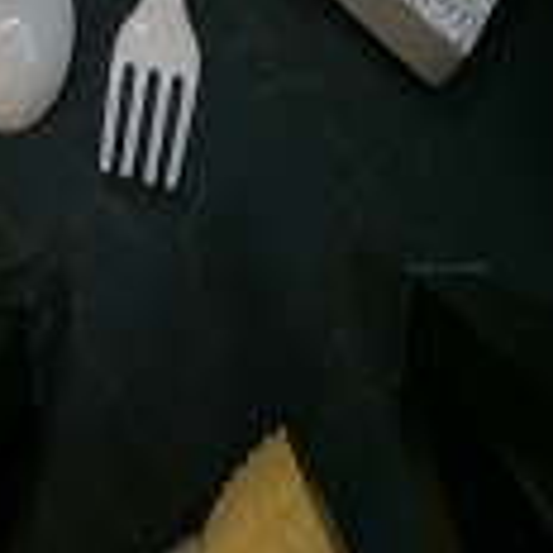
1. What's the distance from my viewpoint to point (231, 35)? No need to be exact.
18 centimetres
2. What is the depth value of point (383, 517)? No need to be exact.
17 centimetres
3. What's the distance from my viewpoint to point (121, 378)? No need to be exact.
17 centimetres
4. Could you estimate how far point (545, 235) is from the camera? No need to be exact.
19 centimetres
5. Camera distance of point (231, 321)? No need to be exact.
17 centimetres
